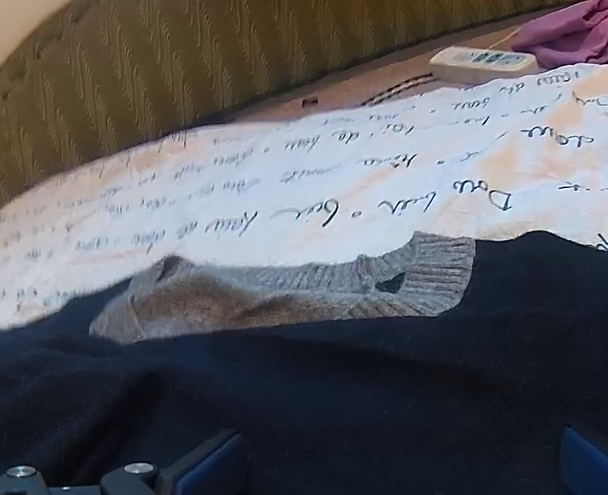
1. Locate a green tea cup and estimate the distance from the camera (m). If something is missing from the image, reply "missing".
missing
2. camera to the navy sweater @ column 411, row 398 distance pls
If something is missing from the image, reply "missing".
0.158 metres.
